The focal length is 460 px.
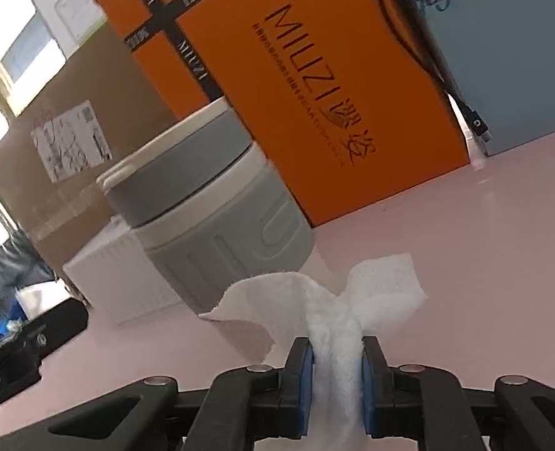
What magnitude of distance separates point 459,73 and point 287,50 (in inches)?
5.19

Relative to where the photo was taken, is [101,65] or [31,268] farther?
[31,268]

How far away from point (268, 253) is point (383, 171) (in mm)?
192

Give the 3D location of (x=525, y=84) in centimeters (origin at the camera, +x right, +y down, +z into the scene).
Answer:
(18.5, -10.9, 30.6)

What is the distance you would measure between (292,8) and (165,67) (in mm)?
118

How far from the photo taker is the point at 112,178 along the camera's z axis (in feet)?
0.686

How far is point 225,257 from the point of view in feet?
0.701

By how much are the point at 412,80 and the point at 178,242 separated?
0.222 m

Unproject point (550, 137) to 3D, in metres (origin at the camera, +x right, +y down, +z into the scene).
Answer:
(0.209, -0.071, 0.313)

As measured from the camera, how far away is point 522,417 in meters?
0.066

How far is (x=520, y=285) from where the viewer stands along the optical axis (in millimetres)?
215

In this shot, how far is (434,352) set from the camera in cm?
21.5

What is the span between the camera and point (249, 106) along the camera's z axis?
373mm

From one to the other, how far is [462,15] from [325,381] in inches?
11.33

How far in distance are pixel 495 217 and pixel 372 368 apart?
21.4 centimetres

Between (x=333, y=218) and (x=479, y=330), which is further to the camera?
(x=333, y=218)

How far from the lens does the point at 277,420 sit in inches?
3.45

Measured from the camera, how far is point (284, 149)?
0.389 metres

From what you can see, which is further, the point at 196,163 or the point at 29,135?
the point at 29,135

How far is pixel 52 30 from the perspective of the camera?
1.853 metres

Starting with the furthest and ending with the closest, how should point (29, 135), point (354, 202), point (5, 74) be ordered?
point (5, 74)
point (29, 135)
point (354, 202)

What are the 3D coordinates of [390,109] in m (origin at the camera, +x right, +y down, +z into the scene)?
(0.087, -0.091, 0.348)

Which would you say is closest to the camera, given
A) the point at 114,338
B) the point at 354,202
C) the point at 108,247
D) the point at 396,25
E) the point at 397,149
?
the point at 396,25
